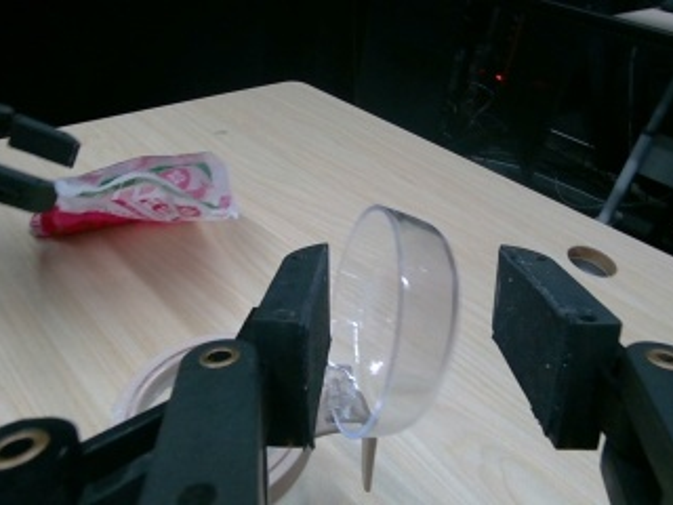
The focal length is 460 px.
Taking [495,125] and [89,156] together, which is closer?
[89,156]

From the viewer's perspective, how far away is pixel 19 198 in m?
0.28

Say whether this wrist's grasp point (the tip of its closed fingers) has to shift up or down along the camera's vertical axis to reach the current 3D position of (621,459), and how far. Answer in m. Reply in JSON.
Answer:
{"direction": "down", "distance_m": 0.023}

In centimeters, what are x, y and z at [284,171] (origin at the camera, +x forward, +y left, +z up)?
(52.3, 5.7, 9.2)

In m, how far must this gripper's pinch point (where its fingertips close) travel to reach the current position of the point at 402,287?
0.01

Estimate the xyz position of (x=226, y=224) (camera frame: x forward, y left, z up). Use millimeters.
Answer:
(436, 102, 27)

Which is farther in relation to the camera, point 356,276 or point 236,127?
point 236,127

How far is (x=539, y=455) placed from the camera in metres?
0.28

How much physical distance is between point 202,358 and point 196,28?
146.8 centimetres

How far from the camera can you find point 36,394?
28.8 centimetres

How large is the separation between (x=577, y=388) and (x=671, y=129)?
1.67 m

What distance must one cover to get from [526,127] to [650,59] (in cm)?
45.6

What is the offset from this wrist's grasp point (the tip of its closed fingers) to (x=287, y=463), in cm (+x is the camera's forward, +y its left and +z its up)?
(6.0, 3.6, -7.0)

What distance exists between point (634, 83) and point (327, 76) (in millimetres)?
1096

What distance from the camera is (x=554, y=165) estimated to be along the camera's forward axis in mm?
2009

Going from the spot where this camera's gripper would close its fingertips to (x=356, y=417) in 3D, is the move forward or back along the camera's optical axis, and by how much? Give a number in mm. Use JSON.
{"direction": "forward", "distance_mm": 53}

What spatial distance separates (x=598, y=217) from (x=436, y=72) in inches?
30.66

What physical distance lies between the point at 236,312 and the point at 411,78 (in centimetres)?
145.5

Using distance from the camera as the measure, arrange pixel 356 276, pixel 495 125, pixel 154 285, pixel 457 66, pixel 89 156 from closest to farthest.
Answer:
pixel 356 276 → pixel 154 285 → pixel 89 156 → pixel 457 66 → pixel 495 125

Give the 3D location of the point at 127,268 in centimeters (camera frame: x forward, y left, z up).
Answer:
(37.8, 16.6, -1.3)

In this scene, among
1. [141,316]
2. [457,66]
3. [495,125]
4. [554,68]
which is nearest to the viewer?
[141,316]

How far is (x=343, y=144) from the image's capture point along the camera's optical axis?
593mm

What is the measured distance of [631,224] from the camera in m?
1.57

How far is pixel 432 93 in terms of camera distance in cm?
160.4

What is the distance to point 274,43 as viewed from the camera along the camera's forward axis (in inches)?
65.72

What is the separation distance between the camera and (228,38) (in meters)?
1.45

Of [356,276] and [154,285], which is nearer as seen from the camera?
[356,276]
